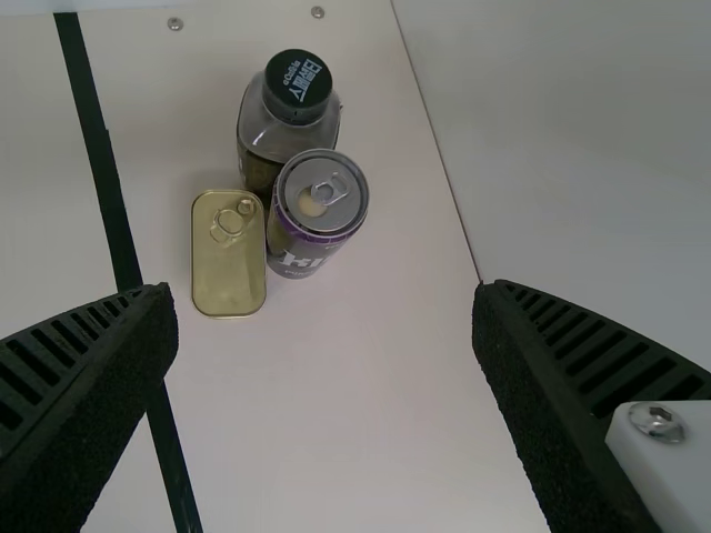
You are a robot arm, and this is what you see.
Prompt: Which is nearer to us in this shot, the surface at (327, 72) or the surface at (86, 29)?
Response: The surface at (327, 72) is nearer the lens.

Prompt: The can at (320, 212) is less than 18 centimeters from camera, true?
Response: no

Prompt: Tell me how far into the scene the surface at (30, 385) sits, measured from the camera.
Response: The surface at (30, 385) sits about 7.3 centimeters away.

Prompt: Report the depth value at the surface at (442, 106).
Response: 43.2 centimeters, roughly.

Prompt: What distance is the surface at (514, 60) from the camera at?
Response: About 32.9 centimeters from the camera.

